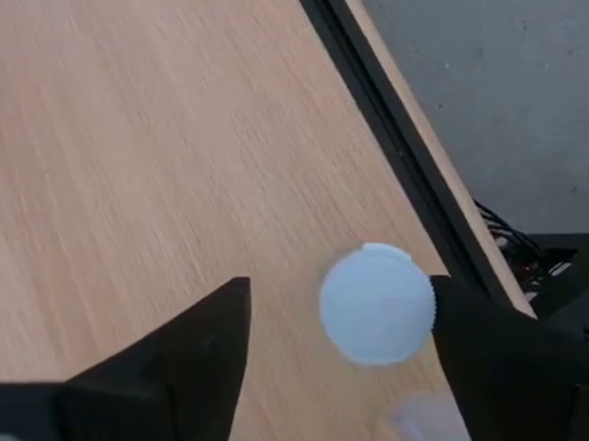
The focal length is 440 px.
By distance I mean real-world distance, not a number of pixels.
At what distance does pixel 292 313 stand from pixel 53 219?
0.10m

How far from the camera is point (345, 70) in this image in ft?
0.53

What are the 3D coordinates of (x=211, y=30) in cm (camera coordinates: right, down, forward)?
(-3.1, -7.1, 16.3)

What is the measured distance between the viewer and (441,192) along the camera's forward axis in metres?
0.17

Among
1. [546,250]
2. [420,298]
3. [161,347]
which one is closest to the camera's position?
[161,347]

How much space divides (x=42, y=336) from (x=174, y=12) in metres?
0.13

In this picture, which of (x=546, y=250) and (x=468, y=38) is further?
(x=468, y=38)

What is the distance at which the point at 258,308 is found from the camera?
0.16 metres

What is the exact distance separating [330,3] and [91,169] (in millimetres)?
114

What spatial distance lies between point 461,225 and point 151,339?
5.54 inches

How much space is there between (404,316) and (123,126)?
12.3cm

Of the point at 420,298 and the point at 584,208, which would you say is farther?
the point at 584,208

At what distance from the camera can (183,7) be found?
16.3 centimetres

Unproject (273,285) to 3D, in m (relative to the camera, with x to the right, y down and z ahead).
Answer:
(-0.008, 0.023, 0.159)

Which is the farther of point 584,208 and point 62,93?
point 584,208

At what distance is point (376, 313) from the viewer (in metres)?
0.10

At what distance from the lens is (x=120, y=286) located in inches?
6.38

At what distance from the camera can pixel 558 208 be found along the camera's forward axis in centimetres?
97.8

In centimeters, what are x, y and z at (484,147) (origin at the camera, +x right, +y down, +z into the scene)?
(43.1, -16.6, 98.9)

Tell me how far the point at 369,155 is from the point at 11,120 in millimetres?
135

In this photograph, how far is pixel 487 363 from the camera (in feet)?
0.26

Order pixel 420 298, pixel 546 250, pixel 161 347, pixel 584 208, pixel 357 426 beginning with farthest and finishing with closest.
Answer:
pixel 584 208, pixel 546 250, pixel 357 426, pixel 420 298, pixel 161 347

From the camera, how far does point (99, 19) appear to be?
16.5 centimetres
